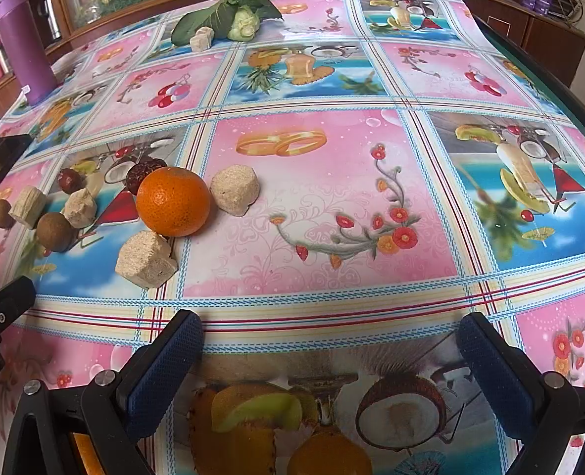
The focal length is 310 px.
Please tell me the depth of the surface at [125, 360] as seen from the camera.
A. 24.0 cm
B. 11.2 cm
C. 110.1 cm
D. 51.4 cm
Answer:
B
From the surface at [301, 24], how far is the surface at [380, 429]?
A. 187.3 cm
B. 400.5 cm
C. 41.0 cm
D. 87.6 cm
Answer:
C
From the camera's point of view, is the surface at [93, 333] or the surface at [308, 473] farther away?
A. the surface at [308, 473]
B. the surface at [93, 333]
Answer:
B
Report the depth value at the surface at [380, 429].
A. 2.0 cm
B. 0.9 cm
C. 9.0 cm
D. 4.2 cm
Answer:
C
